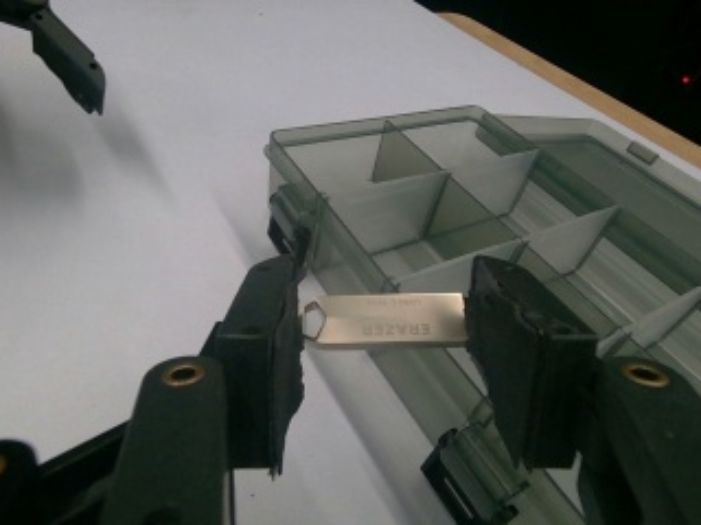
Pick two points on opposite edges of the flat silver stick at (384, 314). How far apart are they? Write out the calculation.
Physical span: about 1.1 cm
Edge pixels: (384, 293), (385, 346)
Span in the image = sqrt((385 - 384)^2 + (346 - 293)^2) = 53 px
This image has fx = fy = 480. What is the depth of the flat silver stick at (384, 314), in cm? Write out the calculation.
Distance = focal length * physical span / span in the image = 480 * 1.1 / 53 = 10.0 cm
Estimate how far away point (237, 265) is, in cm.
21.0
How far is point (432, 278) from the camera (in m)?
0.169
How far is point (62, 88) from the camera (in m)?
0.295
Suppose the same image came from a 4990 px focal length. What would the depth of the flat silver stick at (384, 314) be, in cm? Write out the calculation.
Distance = focal length * physical span / span in the image = 4990 * 1.1 / 53 = 103.6 cm
